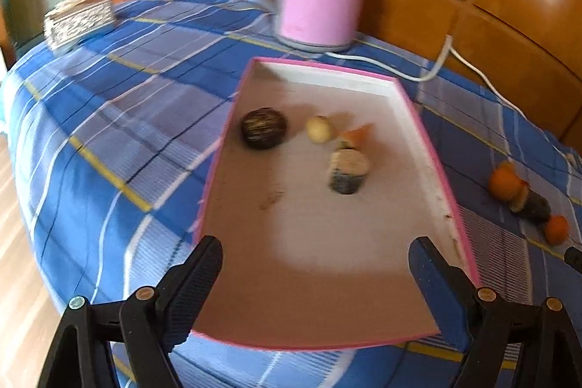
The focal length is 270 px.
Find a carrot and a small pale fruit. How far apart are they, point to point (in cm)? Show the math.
Carrot: pixel (355, 135), depth: about 24.3 cm
Small pale fruit: pixel (318, 129), depth: about 23.9 cm
Difference across the image: about 3.5 cm
Depth difference = 24.3 - 23.9 = 0.4 cm
Distance = sqrt(difference across the image^2 + depth difference^2) = sqrt(3.5^2 + 0.4^2) = 3.5 cm
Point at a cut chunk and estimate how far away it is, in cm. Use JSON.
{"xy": [348, 170], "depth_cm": 20.2}
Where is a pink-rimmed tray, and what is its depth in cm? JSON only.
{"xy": [425, 139], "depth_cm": 24.5}
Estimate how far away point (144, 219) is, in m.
0.169
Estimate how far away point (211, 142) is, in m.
0.231
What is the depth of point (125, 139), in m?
0.212
